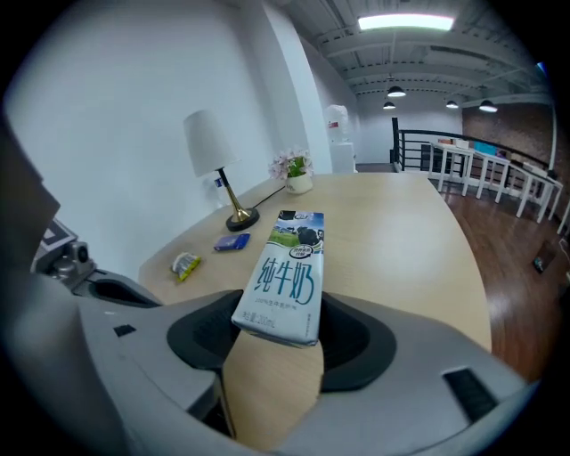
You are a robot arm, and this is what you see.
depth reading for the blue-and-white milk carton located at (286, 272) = 8.7 cm
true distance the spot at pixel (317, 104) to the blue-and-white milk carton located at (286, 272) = 159.0 cm
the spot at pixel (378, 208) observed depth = 33.5 cm
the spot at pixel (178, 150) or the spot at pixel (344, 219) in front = the spot at pixel (344, 219)
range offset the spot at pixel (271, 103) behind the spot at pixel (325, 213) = 49.8 cm
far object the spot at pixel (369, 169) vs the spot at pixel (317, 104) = the spot at pixel (369, 169)
